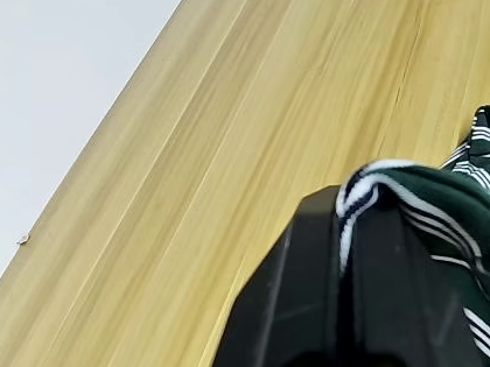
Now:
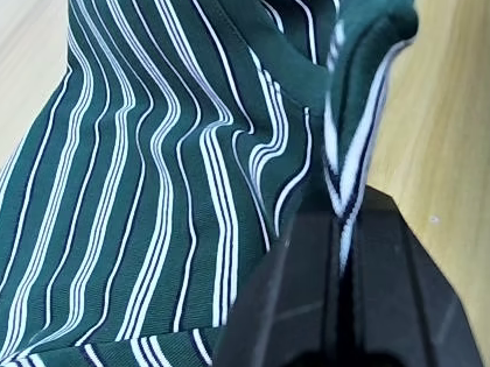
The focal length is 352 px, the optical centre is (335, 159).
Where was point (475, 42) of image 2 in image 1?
out of view
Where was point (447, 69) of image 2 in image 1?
out of view
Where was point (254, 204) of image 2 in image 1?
out of view
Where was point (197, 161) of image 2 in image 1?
out of view
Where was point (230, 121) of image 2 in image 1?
out of view
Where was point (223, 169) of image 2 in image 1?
out of view
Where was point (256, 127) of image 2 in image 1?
out of view
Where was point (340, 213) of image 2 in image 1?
on the gripper
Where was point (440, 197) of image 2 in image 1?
out of view
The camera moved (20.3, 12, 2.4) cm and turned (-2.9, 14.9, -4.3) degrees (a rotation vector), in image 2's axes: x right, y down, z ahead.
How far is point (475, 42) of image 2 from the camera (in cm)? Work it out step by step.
Match in image 1: out of view, so can't triangulate
Depth: about 16.7 cm
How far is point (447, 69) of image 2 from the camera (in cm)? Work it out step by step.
Match in image 1: out of view, so can't triangulate
Depth: about 16.4 cm
